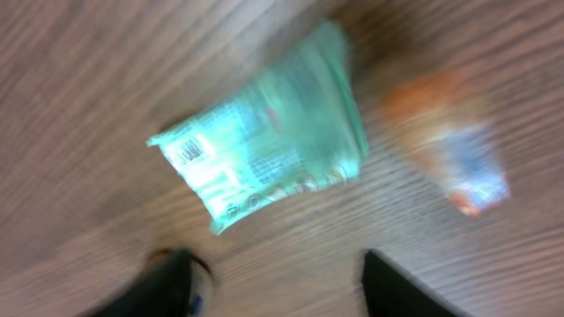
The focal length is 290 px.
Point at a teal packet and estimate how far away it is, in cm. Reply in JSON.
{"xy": [273, 146], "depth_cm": 16.3}
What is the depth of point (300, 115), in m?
0.154
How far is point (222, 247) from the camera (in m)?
0.240
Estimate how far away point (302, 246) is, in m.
0.231
